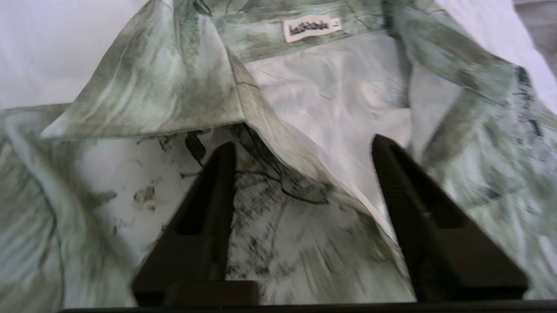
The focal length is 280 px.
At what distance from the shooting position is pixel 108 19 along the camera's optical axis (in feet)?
0.569

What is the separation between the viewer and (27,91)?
14.7 centimetres

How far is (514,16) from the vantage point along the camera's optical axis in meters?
0.407

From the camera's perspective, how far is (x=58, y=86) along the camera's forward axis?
6.02 inches

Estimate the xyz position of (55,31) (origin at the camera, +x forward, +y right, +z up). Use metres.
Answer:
(0.160, -0.127, 0.074)

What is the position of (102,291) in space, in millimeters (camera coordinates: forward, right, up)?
(127, -80, -60)

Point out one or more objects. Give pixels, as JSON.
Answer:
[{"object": "collar label", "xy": [311, 28]}]

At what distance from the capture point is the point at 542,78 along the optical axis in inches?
15.01

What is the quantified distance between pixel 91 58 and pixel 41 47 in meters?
0.024

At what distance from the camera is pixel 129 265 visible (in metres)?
0.134

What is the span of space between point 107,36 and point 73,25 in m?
0.018

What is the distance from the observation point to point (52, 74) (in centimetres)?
15.3

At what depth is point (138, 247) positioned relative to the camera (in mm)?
137
